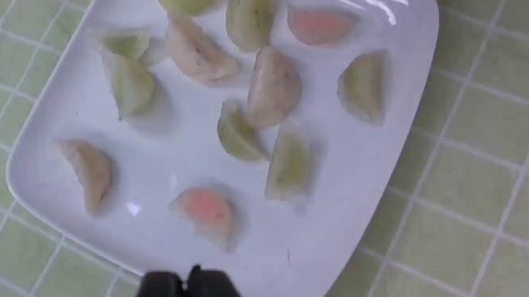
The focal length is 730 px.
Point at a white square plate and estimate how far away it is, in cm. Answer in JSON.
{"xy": [295, 241], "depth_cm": 44.2}
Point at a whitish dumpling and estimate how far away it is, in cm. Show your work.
Location: (274, 93)
Edge pixels: (267, 126), (283, 54)
Span in pixels = √((283 − 267)² + (126 − 54)²) = 74 px
Actual span ≈ 4.9 cm
Depth = focal length × actual span ÷ span in pixels = 730 × 4.9 ÷ 74 = 48.3 cm
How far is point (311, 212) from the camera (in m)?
0.45
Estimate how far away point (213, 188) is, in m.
0.47
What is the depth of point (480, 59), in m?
0.45
